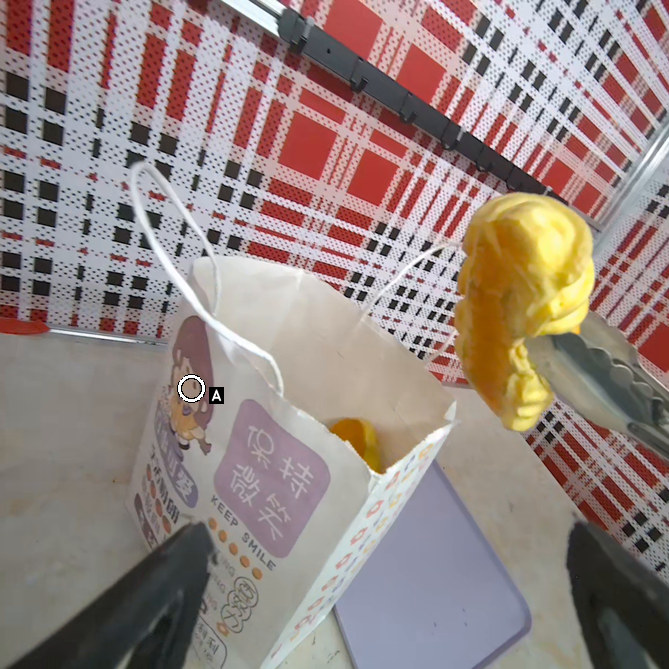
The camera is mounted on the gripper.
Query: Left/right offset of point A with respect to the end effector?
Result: Left 13.7 centimetres.
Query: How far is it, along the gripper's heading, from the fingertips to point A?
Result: 16.1 centimetres.
